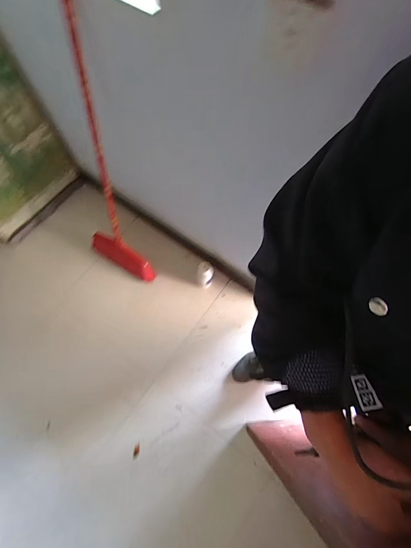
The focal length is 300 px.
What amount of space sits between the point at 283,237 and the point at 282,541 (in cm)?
125.4

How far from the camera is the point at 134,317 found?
4.372 ft

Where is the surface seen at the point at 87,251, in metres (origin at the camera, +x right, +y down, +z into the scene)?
(-0.560, -0.106, 1.408)

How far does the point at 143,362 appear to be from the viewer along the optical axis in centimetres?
126.8

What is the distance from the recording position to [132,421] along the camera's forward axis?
1171mm

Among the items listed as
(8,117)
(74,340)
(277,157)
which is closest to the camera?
(277,157)

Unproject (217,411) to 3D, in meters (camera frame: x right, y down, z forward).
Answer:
(0.047, 0.556, 1.208)

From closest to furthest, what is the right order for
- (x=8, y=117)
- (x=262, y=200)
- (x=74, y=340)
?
(x=262, y=200)
(x=8, y=117)
(x=74, y=340)

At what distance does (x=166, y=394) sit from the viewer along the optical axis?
121.1cm

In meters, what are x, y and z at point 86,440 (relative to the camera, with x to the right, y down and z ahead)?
(-0.451, 0.633, 1.132)

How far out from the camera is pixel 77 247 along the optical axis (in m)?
1.405

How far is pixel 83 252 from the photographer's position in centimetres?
139.5

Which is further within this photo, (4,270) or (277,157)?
(4,270)

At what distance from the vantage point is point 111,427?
3.801ft

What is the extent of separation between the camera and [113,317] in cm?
133.4

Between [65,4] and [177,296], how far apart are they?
0.989 m

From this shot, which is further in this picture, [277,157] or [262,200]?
[262,200]

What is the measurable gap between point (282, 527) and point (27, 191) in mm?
1665

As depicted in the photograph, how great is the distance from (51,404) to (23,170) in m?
0.947

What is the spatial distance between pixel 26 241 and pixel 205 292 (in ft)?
2.803

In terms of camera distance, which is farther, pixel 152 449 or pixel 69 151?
pixel 69 151

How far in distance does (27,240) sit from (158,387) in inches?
35.03

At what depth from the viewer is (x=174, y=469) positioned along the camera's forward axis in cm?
114.0
